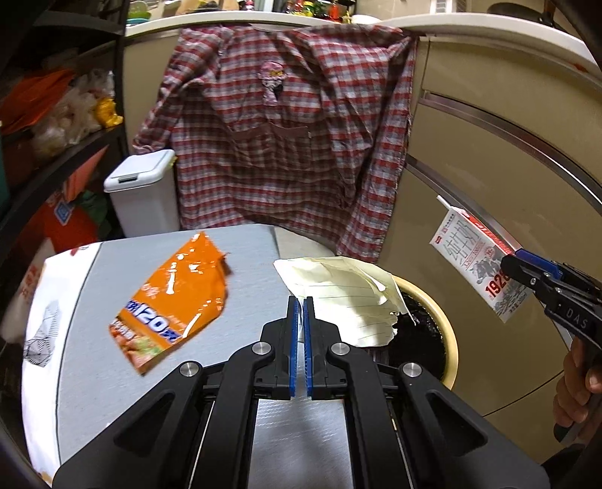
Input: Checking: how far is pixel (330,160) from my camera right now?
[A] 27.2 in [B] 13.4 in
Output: [A] 27.2 in
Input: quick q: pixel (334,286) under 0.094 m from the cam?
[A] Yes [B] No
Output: [B] No
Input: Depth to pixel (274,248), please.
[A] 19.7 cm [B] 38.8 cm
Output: [B] 38.8 cm
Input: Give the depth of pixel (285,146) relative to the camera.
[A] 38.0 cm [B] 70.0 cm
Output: [B] 70.0 cm
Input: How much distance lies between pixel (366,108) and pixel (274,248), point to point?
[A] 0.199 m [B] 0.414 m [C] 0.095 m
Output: [B] 0.414 m
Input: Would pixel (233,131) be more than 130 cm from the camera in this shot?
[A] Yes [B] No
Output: [B] No
